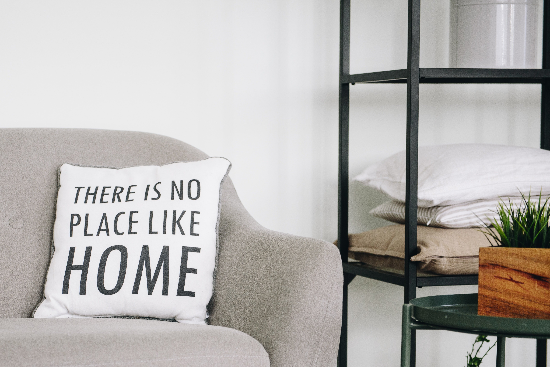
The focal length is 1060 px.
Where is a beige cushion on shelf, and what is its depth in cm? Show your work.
Position in the image: (429, 253)
Edges: (348, 246), (489, 245)
Span in the image = √((489 - 348)² + (246 - 245)²) = 141 px
Physical span ≈ 36.1 cm
Distance = focal length × physical span / span in the image = 1060 × 36.1 / 141 = 271.4 cm
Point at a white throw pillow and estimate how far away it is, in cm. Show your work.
Position in the image: (135, 242)
Edges: (32, 313), (231, 165)
Span in the image = √((231 - 32)² + (313 - 165)²) = 248 px
Physical span ≈ 62.0 cm
Distance = focal length × physical span / span in the image = 1060 × 62.0 / 248 = 265.0 cm
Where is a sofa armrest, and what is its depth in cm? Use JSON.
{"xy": [280, 320], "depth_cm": 242.0}
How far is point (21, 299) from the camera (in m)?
2.790
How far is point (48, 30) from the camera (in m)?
3.118
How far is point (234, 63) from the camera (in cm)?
323.0
